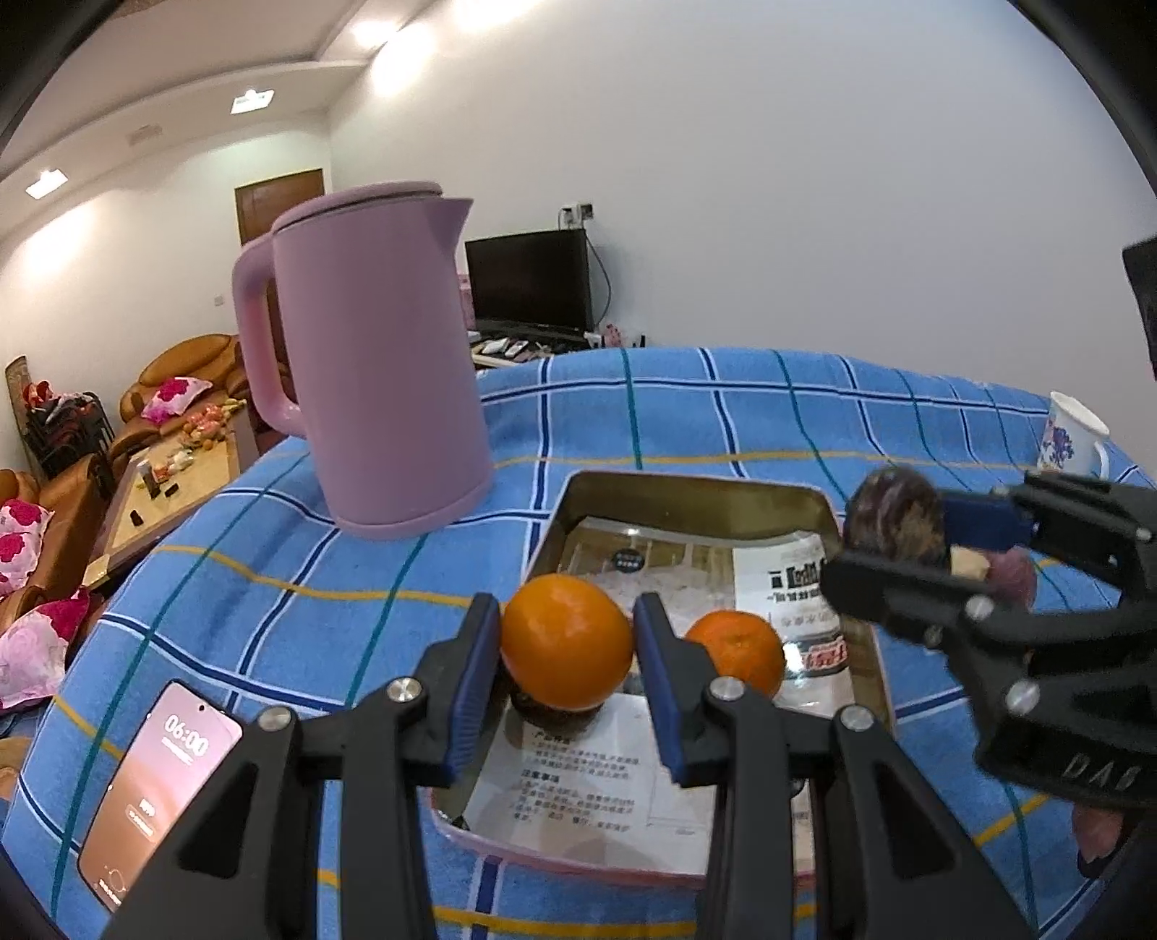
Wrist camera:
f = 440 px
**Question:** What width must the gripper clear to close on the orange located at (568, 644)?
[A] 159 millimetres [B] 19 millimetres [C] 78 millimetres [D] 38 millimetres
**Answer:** [D] 38 millimetres

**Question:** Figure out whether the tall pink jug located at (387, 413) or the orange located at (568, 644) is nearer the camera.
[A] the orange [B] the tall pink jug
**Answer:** [A] the orange

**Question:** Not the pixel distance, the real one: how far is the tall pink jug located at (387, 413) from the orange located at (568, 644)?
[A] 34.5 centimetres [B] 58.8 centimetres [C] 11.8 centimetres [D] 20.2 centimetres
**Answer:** [D] 20.2 centimetres

